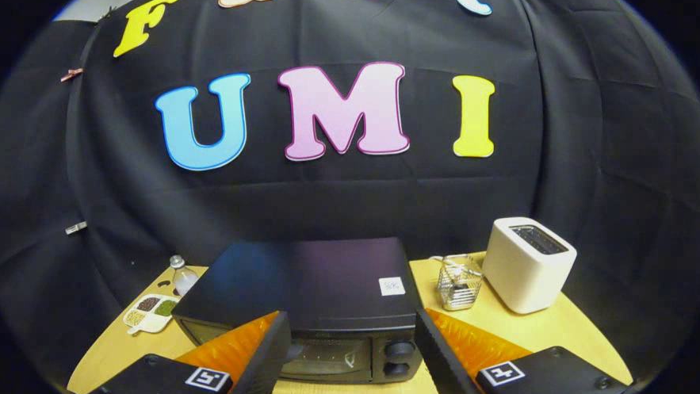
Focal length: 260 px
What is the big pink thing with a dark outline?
It is a cut-out letter M.
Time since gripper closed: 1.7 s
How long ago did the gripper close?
1.7 seconds
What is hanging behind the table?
A black cloth
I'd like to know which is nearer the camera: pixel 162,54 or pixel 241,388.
Pixel 241,388
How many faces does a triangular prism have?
Five faces
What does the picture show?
A gripper with two orange fingers faces a tabletop holding several items, with a black cloth and colourful letters behind it.
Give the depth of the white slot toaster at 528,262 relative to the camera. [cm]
37.2 centimeters
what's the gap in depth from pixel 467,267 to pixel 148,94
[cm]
8.0 centimeters
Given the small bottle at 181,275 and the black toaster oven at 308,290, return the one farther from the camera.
The small bottle
